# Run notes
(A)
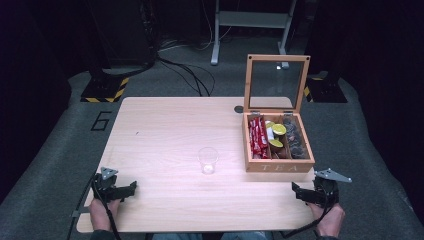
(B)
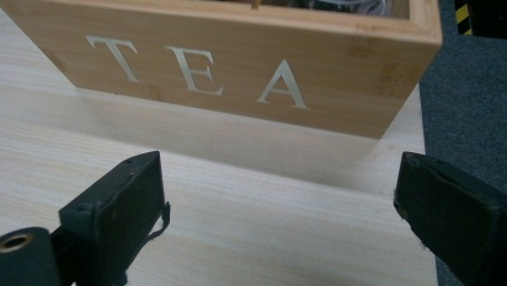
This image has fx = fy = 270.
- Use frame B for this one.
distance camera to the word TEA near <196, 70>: 158 millimetres
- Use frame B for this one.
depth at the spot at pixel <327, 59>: 126 millimetres
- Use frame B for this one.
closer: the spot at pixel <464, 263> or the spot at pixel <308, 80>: The spot at pixel <464, 263>
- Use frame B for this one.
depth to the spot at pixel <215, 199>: 157 millimetres
